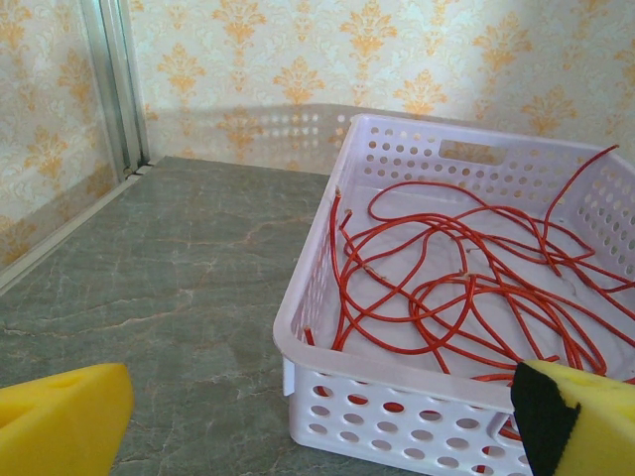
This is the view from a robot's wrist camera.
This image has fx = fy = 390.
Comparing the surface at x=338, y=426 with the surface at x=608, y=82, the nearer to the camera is the surface at x=338, y=426.
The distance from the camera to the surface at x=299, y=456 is 191 mm.
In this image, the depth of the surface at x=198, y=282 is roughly 294 mm.
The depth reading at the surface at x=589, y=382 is 76 mm.
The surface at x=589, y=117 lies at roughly 431 mm from the camera.
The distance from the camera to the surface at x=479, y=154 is 409 mm.
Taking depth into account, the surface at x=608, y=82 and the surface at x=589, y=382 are 467 mm apart.
